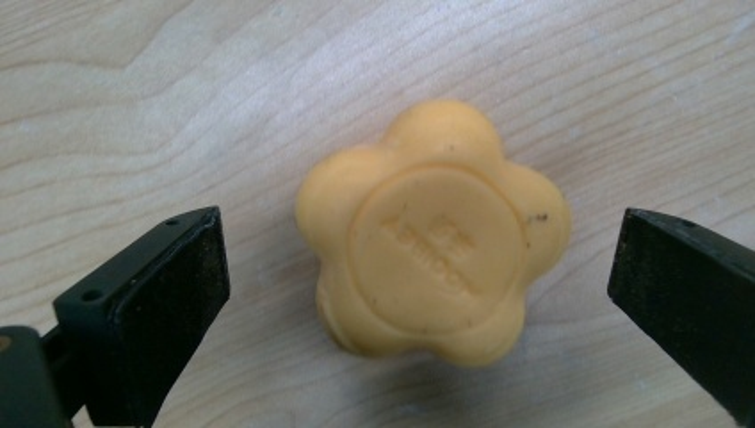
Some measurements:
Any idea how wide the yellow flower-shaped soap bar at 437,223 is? 5.9 cm.
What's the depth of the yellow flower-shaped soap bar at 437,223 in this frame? 8.2 cm.
